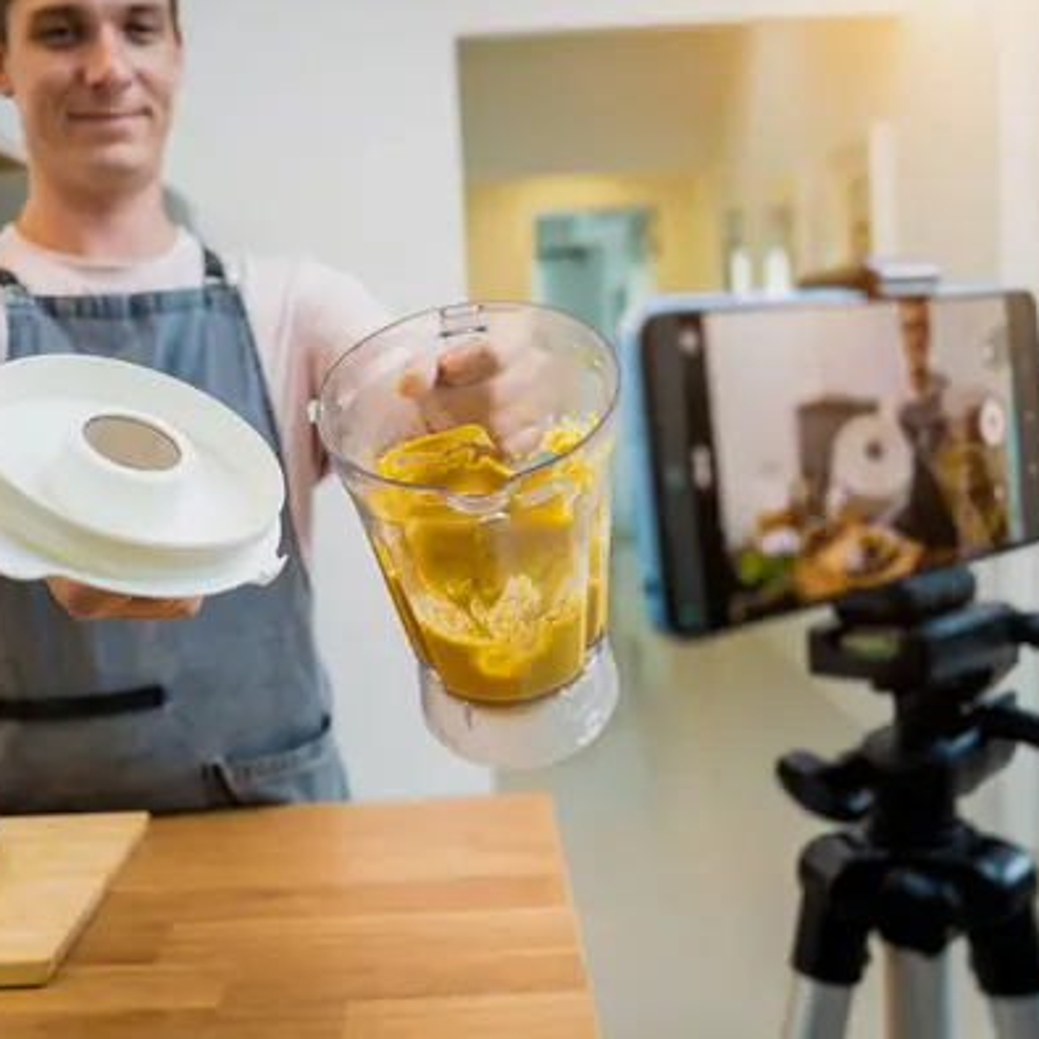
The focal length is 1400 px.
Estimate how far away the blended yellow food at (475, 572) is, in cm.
47.8
